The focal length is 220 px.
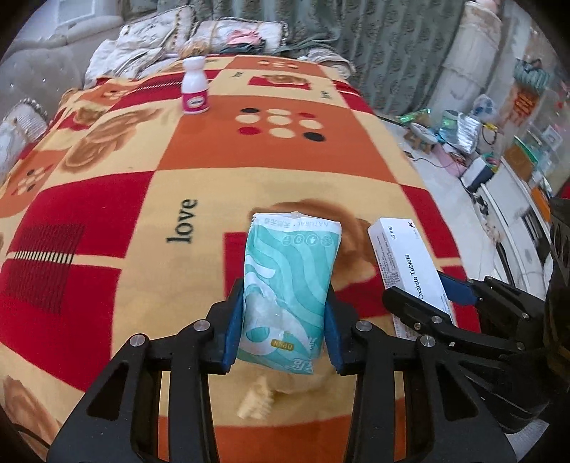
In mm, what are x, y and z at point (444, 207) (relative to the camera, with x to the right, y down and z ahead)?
(1009, -161, 1085)

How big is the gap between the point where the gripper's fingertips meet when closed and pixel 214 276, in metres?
0.071

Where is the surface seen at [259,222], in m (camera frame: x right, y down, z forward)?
(-0.012, -0.006, 0.121)

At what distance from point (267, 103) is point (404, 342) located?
1.409 feet

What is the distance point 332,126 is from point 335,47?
1.626 m

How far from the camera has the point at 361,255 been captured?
0.677 ft

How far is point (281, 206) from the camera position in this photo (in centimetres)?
22.6

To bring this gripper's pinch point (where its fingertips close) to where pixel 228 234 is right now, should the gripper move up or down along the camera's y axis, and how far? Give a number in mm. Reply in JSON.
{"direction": "up", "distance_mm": 33}

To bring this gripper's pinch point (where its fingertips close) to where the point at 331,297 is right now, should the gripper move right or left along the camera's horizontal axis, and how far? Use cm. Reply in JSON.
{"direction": "right", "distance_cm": 2.4}

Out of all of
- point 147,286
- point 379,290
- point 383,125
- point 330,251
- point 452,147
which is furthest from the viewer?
point 452,147

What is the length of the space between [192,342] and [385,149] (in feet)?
1.296

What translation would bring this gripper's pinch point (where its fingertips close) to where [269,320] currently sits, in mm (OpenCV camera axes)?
(-6, 8, -28)

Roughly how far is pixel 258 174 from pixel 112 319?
0.709 feet

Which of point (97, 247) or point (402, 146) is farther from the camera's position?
point (402, 146)

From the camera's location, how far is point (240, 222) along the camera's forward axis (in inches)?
8.21

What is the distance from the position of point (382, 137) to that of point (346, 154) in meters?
0.138

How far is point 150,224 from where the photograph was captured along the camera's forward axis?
0.193m

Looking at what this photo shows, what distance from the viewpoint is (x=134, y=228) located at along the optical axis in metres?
0.186

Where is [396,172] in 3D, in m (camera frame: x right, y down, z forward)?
(0.180, -0.096, 0.304)

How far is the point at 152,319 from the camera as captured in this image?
0.472ft

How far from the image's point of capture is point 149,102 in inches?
13.85

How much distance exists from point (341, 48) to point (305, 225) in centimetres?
197.2

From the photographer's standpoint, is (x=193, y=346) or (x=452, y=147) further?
(x=452, y=147)

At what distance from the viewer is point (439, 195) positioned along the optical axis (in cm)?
114.7

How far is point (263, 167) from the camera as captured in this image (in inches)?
10.17

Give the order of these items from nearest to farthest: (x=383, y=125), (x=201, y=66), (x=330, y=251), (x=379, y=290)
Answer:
(x=330, y=251) → (x=379, y=290) → (x=201, y=66) → (x=383, y=125)

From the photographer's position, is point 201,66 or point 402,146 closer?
point 201,66
